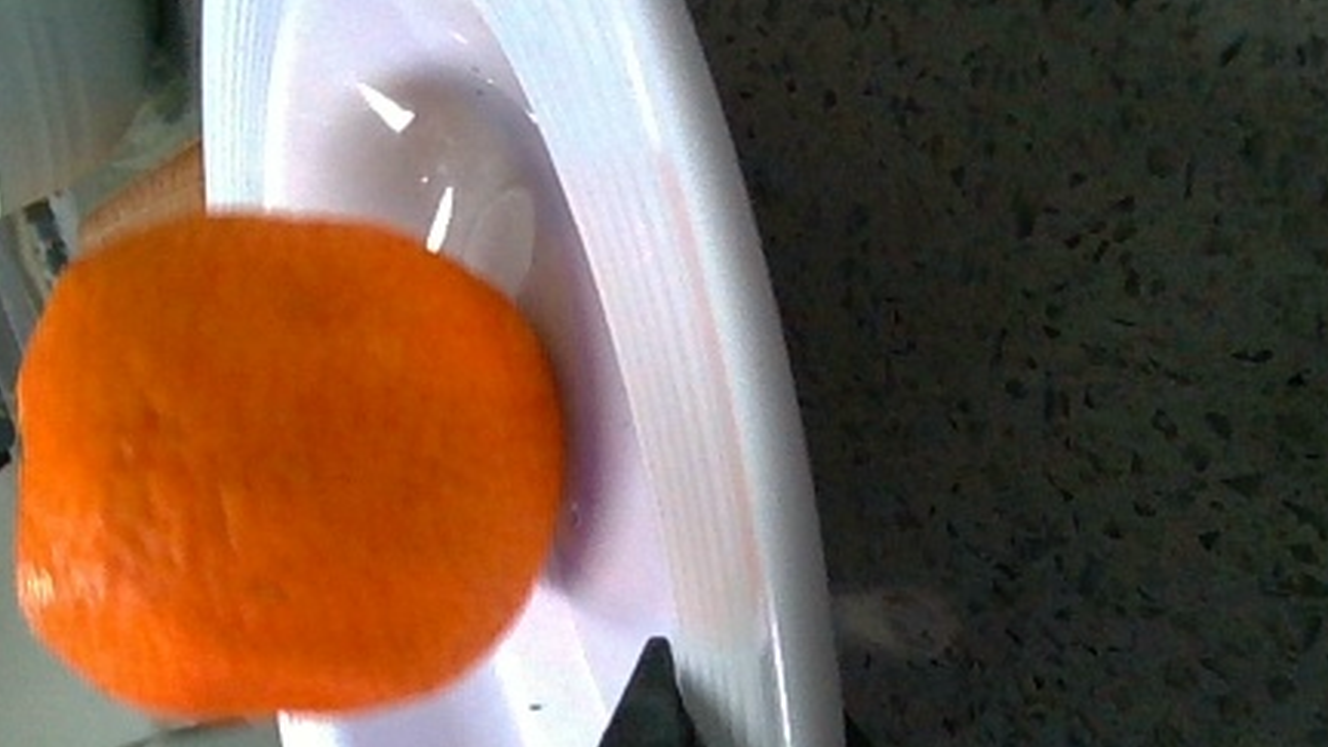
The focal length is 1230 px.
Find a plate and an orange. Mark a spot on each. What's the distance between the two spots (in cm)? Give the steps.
Plate: pixel (453, 53), depth ≈ 15.5 cm
Orange: pixel (296, 447), depth ≈ 13.1 cm
Difference in the image plane ≈ 5.1 cm
Depth difference = 15.5 - 13.1 = 2.4 cm
Distance = sqrt(difference in the image plane^2 + depth difference^2) = sqrt(5.1^2 + 2.4^2) = 5.6 cm
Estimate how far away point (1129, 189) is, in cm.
9.0
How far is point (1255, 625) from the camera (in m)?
0.093
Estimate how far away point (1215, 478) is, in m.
0.092
